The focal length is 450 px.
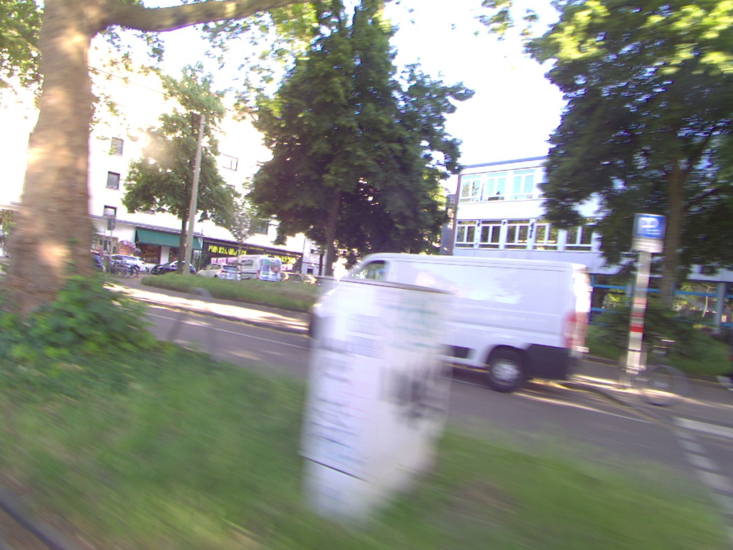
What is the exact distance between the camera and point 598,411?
6976mm

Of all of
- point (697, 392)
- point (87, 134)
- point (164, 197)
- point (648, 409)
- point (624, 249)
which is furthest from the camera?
point (164, 197)

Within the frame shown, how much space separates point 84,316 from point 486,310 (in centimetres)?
587

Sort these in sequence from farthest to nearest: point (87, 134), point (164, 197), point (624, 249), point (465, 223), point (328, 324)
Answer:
point (465, 223)
point (164, 197)
point (624, 249)
point (87, 134)
point (328, 324)

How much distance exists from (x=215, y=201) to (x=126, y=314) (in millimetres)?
24261

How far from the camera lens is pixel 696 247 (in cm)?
1554

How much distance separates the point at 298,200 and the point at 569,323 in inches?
458

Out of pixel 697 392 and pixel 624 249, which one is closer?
pixel 697 392

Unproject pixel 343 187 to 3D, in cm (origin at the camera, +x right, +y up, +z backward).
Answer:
(-81, 292, -1572)

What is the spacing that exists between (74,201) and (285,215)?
14.3 metres

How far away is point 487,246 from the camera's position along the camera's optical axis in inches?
1646

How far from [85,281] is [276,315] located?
1019 centimetres

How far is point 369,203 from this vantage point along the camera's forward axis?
20.5 m

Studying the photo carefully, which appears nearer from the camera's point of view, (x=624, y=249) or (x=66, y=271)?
(x=66, y=271)

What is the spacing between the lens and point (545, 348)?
7.19 metres

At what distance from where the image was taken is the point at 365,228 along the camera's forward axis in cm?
2014

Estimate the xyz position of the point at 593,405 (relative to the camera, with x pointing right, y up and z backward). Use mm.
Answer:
(3644, -2023, -7322)

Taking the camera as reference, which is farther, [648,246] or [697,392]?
[697,392]

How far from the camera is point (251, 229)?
25141mm

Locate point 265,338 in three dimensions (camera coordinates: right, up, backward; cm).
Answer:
(-238, -144, -1049)

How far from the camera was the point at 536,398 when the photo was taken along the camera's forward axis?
7385 millimetres

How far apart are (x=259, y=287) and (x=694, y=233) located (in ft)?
58.9

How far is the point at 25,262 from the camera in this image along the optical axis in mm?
4967
